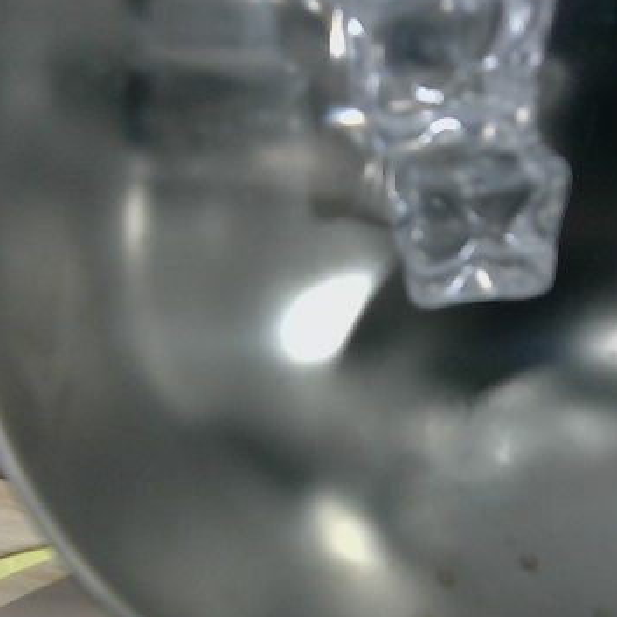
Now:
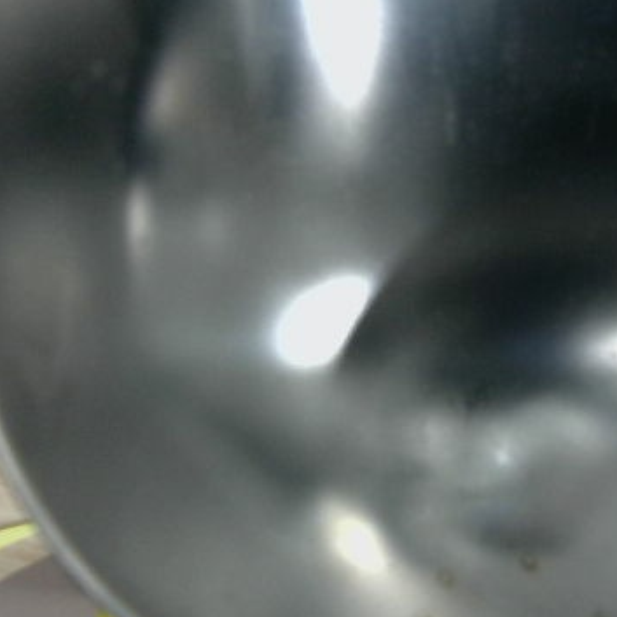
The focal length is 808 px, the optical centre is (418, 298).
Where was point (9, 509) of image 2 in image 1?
[29, 534]
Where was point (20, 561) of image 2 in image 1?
[39, 581]
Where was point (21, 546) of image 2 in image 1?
[41, 567]
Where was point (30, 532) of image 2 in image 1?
[49, 555]
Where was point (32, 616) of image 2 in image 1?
out of view
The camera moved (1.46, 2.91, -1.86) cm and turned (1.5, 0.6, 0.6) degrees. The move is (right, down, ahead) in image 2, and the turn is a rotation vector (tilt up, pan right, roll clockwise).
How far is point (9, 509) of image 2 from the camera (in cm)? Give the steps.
In image 1: (29, 534)
Lens distortion: small
Corrected for the turn = (29, 534) rotated by (-1.5, -0.6, -0.6) degrees = (18, 563)
Disparity in y = 563 - 509 = 54 px
Pixels from centre = 563 - 298 = 265 px
Depth = (focal length · move down - pixels from centre · move ahead) / disparity = (808 · 2.91 - 265 · (-1.86)) / 54 = (2351.28 - (-492.9)) / 54 = 2844.18 / 54 = 52.7 cm
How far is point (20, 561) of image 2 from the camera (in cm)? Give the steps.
In image 1: (39, 581)
Lens distortion: small
Corrected for the turn = (39, 581) rotated by (-1.5, -0.6, -0.6) degrees = (28, 611)
Disparity in y = 611 - 561 = 50 px
Pixels from centre = 611 - 298 = 313 px
Depth = (focal length · move down - pixels from centre · move ahead) / disparity = (808 · 2.91 - 313 · (-1.86)) / 50 = (2351.28 - (-582.18)) / 50 = 2933.46 / 50 = 58.7 cm
